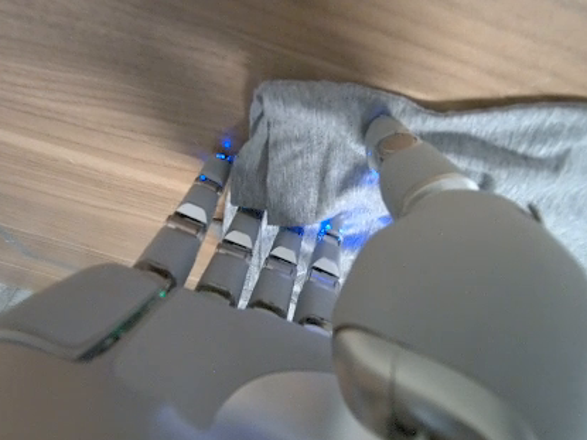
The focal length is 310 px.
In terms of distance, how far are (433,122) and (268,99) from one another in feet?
0.210

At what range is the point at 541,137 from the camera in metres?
0.123

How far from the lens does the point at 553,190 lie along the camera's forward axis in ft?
0.433

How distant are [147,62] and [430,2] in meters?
0.110

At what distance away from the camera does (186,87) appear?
0.463 feet

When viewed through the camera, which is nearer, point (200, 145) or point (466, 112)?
point (466, 112)

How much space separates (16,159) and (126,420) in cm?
23.8

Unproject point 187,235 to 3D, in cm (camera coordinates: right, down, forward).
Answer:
(-3.6, 0.5, 10.7)

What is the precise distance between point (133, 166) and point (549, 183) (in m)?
0.211

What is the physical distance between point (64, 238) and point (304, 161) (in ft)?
0.939

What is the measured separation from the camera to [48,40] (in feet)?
0.448

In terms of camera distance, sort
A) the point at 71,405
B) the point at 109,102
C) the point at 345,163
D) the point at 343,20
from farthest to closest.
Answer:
the point at 109,102
the point at 345,163
the point at 343,20
the point at 71,405

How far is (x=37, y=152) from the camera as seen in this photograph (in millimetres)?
201

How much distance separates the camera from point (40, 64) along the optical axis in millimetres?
147

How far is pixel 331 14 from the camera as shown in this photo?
0.107m

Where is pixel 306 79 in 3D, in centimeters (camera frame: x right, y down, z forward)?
(0.5, -4.9, 12.2)

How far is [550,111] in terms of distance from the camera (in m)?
0.115

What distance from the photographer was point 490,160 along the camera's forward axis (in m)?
0.125

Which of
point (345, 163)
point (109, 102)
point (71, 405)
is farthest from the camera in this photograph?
point (109, 102)

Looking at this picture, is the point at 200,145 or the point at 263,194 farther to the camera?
the point at 200,145

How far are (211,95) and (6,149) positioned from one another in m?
0.165

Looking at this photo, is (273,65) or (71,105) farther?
(71,105)

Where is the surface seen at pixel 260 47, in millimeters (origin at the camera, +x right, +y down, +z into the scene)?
(-12, -59, 120)
